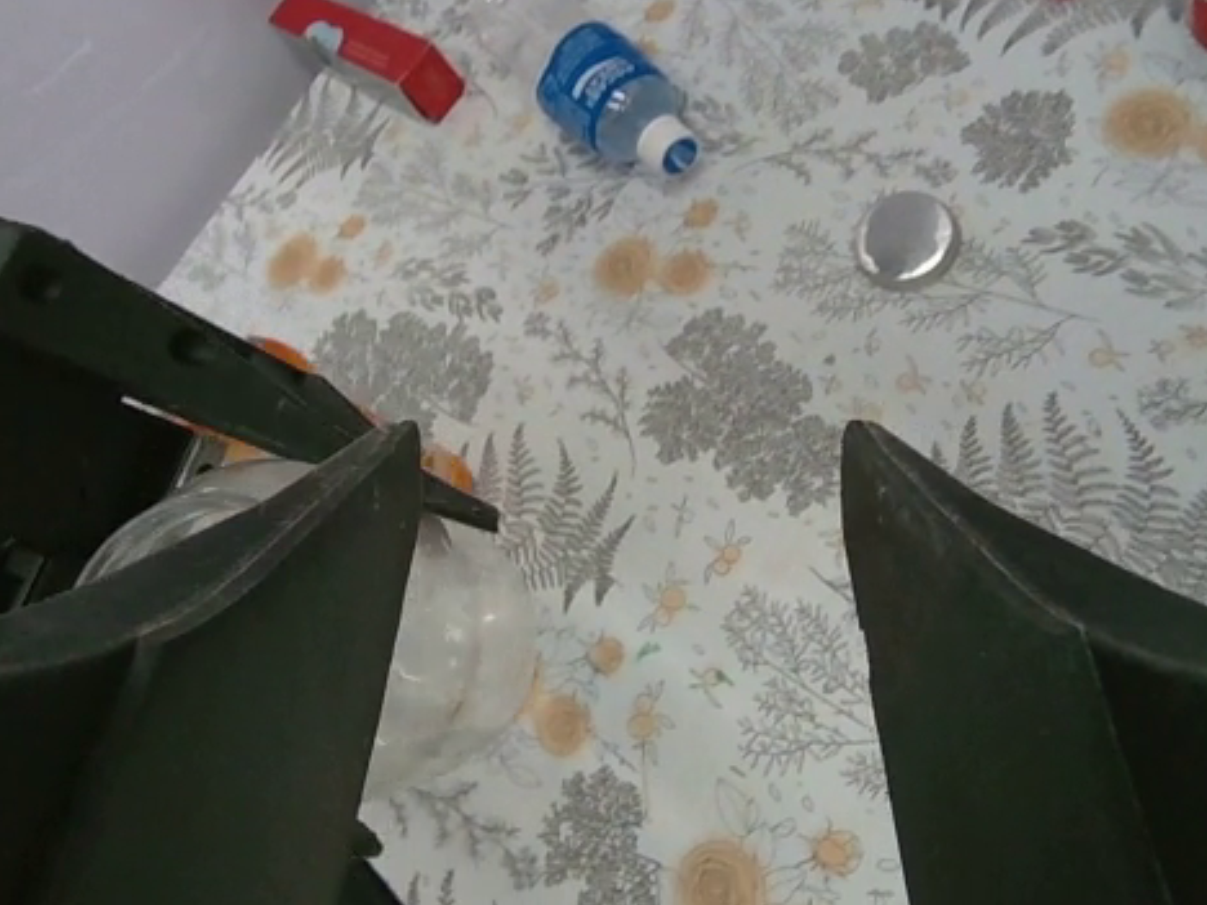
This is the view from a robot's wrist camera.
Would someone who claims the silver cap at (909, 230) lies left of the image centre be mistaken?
yes
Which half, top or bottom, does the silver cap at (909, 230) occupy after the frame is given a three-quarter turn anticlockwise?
bottom
